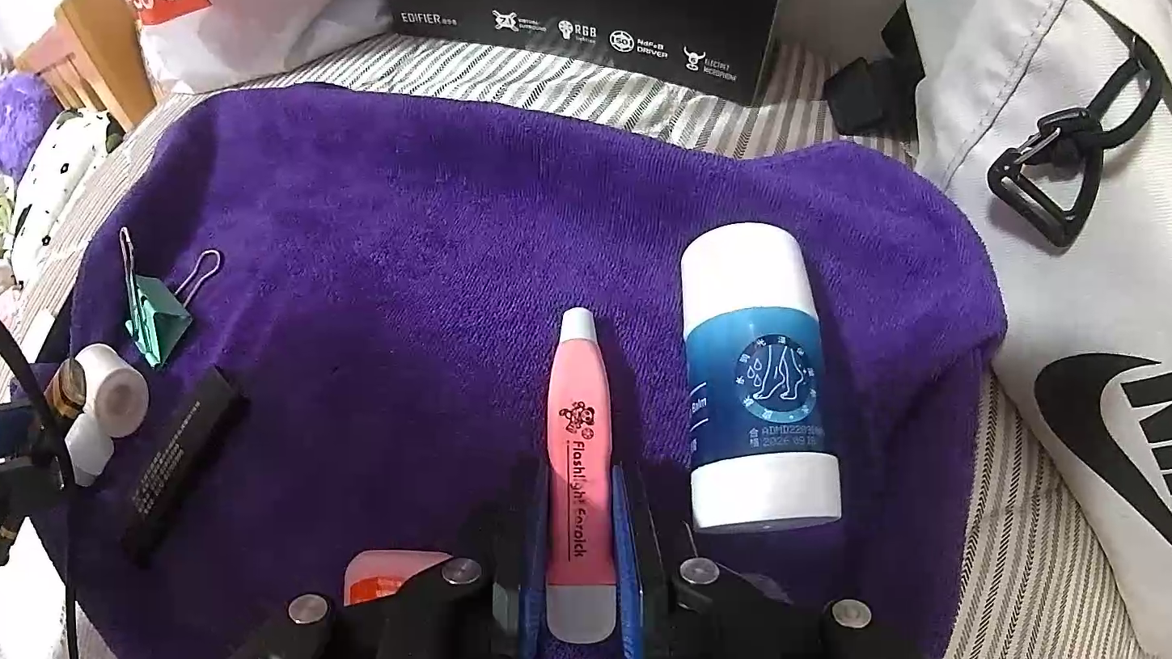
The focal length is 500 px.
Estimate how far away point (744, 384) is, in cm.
10.5
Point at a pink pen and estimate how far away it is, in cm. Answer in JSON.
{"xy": [581, 563], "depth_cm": 11.0}
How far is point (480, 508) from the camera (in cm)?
12.4
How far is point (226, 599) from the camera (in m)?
0.112
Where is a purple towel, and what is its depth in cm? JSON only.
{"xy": [406, 249], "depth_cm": 16.4}
